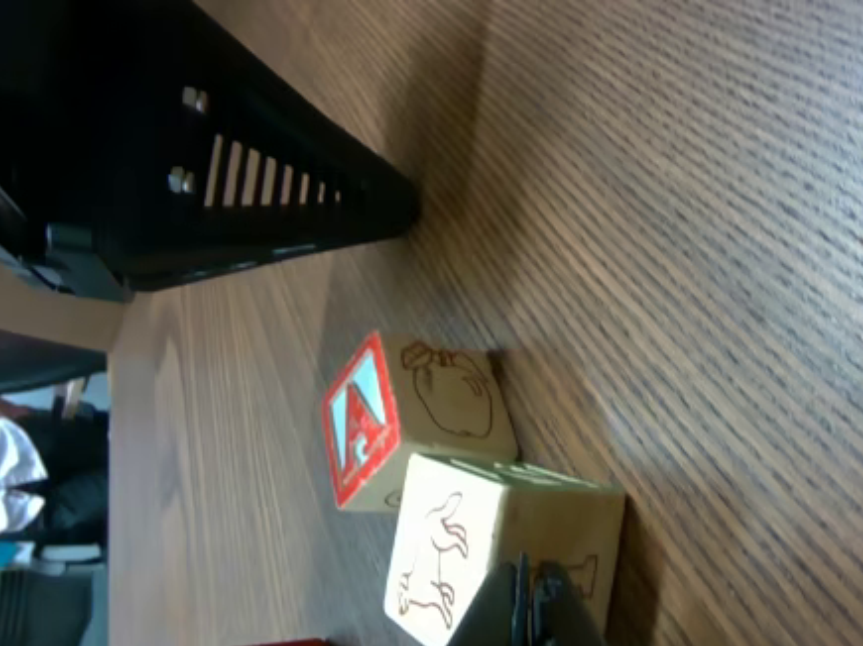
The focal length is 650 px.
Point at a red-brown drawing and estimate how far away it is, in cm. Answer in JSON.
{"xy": [427, 593], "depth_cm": 10.7}
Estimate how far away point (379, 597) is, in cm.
17.5
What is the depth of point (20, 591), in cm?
214.7
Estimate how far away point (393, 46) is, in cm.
22.9
